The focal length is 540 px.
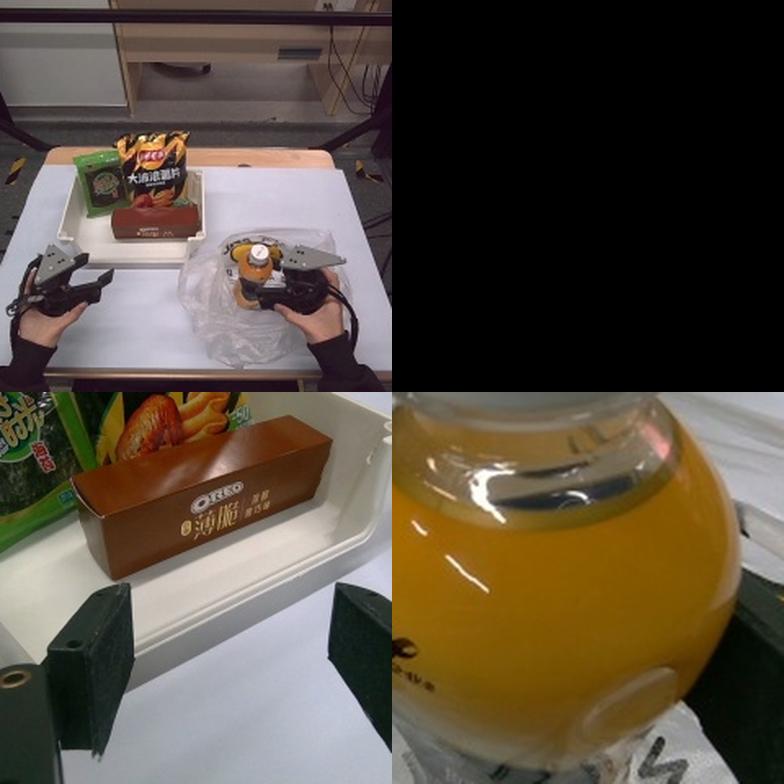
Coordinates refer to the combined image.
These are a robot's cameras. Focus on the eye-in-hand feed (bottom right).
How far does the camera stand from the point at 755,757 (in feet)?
0.280

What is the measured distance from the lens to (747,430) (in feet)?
0.998

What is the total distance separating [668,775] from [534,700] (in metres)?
0.121

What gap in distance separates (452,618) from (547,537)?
0.045 feet

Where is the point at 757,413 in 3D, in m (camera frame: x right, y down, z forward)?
(0.090, -0.096, 0.317)

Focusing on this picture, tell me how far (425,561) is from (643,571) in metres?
0.025

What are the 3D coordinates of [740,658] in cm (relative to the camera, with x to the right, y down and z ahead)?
(2.2, 1.0, 8.7)

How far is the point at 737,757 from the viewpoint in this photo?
0.089m

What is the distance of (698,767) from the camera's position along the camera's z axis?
0.571ft

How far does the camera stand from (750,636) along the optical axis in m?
0.084

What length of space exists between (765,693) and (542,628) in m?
0.038

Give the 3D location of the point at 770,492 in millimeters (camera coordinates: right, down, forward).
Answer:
(82, -45, 273)

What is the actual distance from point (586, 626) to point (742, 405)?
0.293m

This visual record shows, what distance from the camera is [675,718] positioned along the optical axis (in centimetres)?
18.4

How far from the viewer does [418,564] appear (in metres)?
0.059

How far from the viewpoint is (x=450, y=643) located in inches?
2.32

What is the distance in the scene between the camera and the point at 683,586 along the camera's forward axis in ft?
0.222
